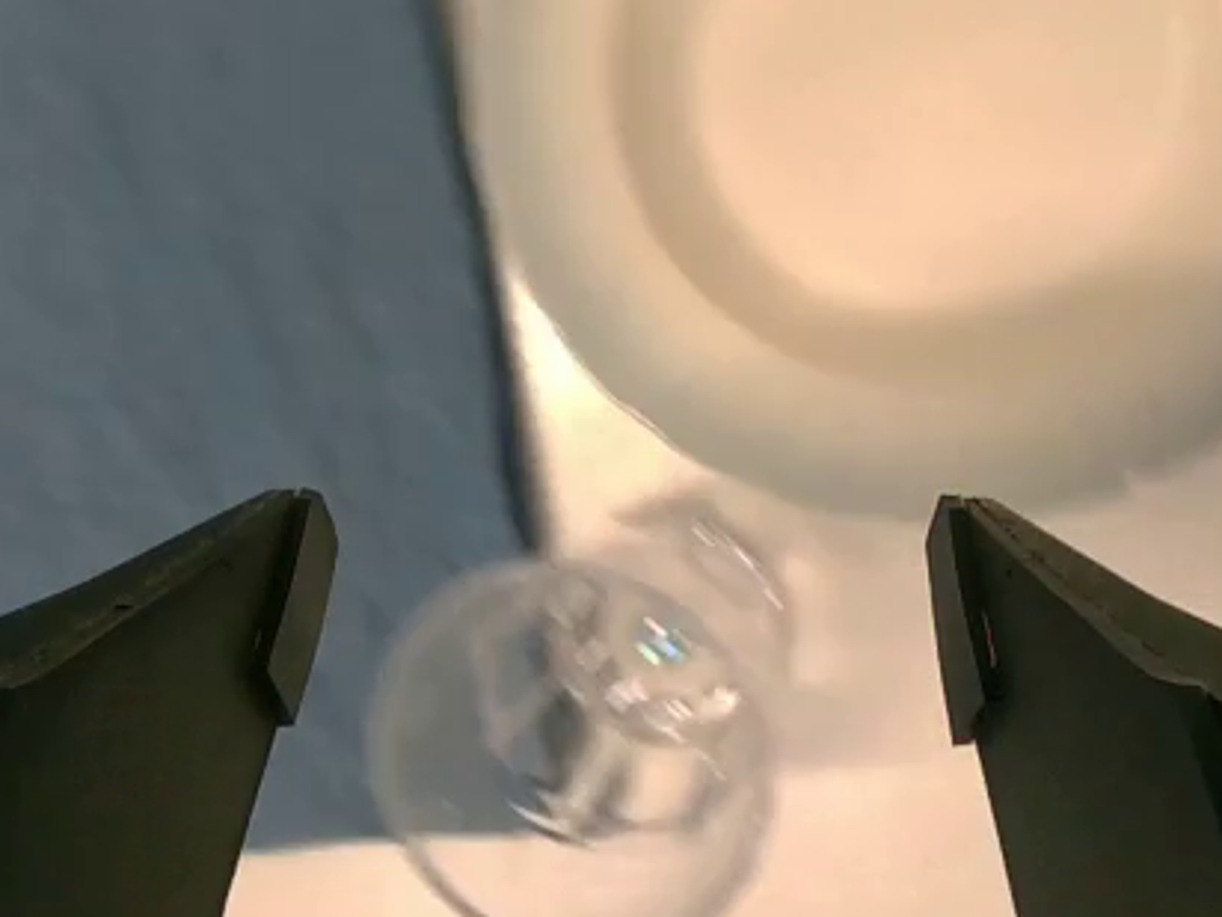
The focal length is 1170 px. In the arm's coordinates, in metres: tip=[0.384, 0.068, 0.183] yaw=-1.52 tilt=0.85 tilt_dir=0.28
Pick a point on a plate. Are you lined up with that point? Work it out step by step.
Plate: at (971, 37)
Spot straight below the gripper: (786, 427)
Offset right in the image ≈ 0.041 m
Offset up in the image ≈ 0.093 m
Image right, in the arm's axes = (cos(yaw), sin(yaw)) = (cos(-1.52), sin(-1.52)) = (0.051, -0.999)
Image up, in the arm's axes = (-sin(yaw), cos(yaw)) = (0.999, 0.051)
Move = offset right × image right + offset up × image up = 0.041 × (0.051, -0.999) + 0.093 × (0.999, 0.051) = (0.095, -0.036) m
Target = tip + move = (0.384, 0.068) + (0.095, -0.036) = (0.479, 0.032) m
Distance to move = √(0.095² + (-0.036)²) = 0.102 m
Lined up (within 0.02 m)? 0.102 ≥ 0.02, so no
